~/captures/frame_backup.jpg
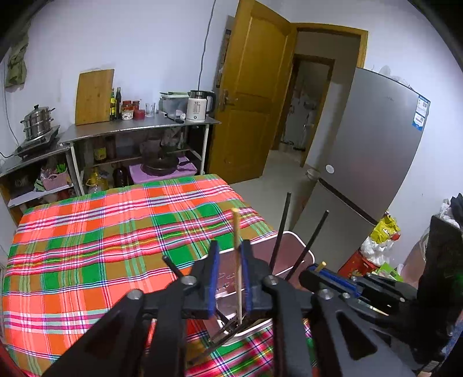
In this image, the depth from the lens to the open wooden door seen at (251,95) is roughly 141.7 cm.
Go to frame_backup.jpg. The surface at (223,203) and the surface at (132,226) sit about 25.0 cm from each other.
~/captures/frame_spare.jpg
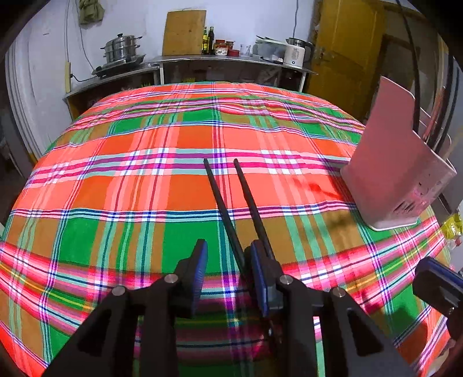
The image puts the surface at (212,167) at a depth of 17.8 cm.
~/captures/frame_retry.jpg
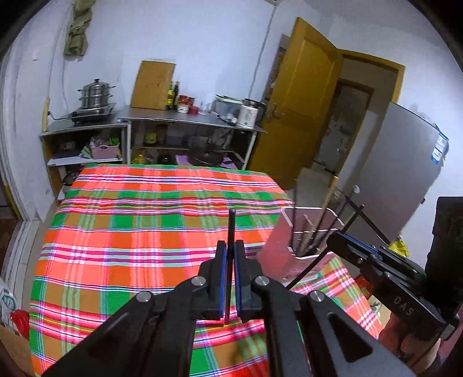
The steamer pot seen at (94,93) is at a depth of 80.4 cm.
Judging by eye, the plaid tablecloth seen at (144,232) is 34.6 cm from the camera.
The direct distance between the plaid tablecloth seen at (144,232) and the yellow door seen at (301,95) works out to 176.1 cm.
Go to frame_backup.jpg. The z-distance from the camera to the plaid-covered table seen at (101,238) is 31.4 cm.
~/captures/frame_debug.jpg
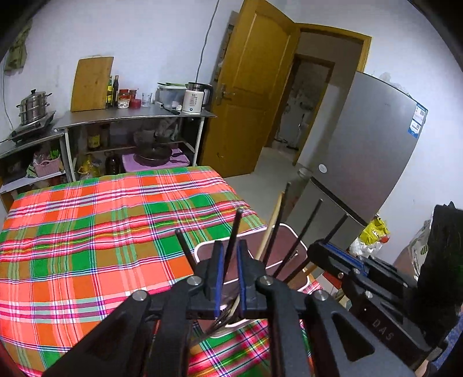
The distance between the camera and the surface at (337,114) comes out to 207.7 cm.
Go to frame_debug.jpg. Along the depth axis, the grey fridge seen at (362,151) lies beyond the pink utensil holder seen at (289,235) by 49.3 cm.
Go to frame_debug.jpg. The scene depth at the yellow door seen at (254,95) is 147.5 cm.
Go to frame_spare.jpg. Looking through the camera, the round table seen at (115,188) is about 14.9 cm away.
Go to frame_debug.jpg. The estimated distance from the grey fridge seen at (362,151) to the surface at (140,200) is 103.7 cm.
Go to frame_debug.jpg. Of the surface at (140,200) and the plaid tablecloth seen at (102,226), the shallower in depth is the plaid tablecloth seen at (102,226).
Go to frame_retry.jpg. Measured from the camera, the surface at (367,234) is 88.5 cm away.
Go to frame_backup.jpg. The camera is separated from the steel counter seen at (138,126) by 97.4 cm.
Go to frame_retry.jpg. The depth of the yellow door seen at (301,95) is 142.3 cm.
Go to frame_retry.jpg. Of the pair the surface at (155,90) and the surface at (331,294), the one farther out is the surface at (155,90).
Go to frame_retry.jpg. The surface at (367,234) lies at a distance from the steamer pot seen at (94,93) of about 207.8 cm.
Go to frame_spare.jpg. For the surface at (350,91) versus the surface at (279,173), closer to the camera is the surface at (279,173).
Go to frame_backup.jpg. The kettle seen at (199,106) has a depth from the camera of 112.4 cm.
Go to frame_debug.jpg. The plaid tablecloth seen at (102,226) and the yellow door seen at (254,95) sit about 164.5 cm from each other.
